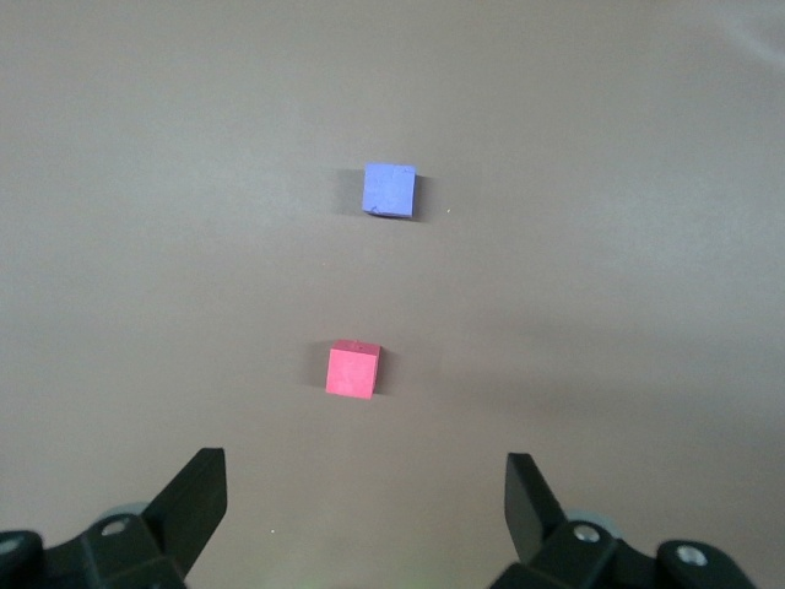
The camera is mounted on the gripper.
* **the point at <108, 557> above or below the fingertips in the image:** below
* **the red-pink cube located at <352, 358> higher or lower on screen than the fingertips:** higher
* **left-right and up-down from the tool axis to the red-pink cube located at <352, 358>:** 47mm left / 53mm down
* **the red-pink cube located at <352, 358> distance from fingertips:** 449mm
